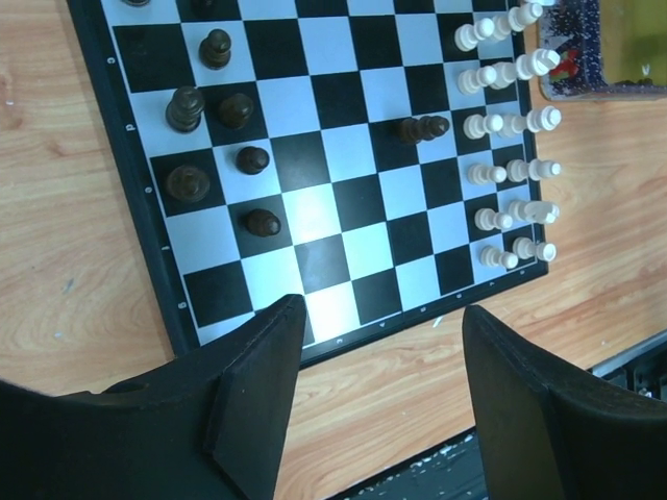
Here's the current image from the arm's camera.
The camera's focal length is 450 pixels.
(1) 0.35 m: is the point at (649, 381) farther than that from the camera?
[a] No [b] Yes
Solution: [b] Yes
